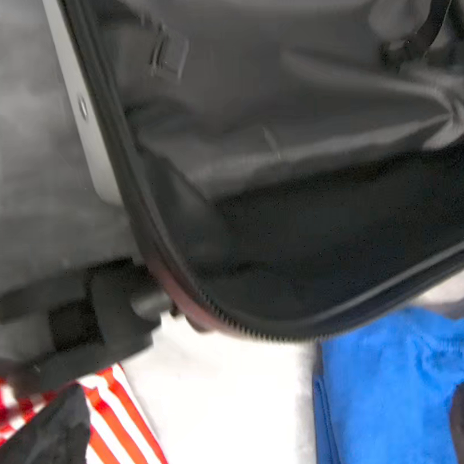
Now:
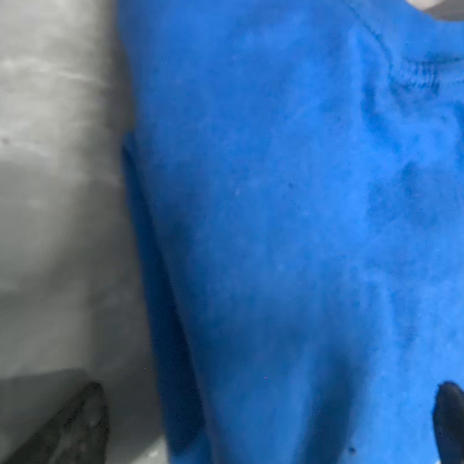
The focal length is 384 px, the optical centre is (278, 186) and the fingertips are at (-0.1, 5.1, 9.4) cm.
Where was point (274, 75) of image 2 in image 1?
[377, 358]
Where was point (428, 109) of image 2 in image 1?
[456, 366]
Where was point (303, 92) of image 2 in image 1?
[387, 363]
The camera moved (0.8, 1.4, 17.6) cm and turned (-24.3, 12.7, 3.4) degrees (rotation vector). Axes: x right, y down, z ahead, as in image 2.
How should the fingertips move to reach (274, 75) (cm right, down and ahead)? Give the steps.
Same point in image 1: (377, 358)
Lens distortion: small, but non-square pixels can throw off triangulation
Depth by eye ~ 9.6 cm
Right of the camera ~ -0.1 cm
Down from the camera ~ -2.6 cm
Offset = (right, down, depth) - fingertips = (-0.1, -2.6, 9.6) - (-0.1, 5.1, 9.4) = (0.0, -7.7, 0.2) cm
Between the fingers? no
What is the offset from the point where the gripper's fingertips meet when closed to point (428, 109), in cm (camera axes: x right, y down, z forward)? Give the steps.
Same point in image 1: (456, 366)
Lens distortion: small
Corrected for the turn = (456, 366) rotated by (24.3, -12.7, -3.4) degrees = (354, 179)
Shift in x = 354 - 428 = -74 px
Pixels from centre = 354 - 278 = 76 px
Depth = (focal length * move right - pixels from centre * move ahead) / shift = (384 * 0.8 - 76 * 17.6) / (-74) = (307.2 - 1337.6) / (-74) = -1030.4 / (-74) = 13.9 cm
Right of the camera ~ 5.5 cm
Down from the camera ~ -2.6 cm
Offset = (right, down, depth) - fingertips = (5.5, -2.6, 13.9) - (-0.1, 5.1, 9.4) = (5.6, -7.7, 4.5) cm
Between the fingers? no
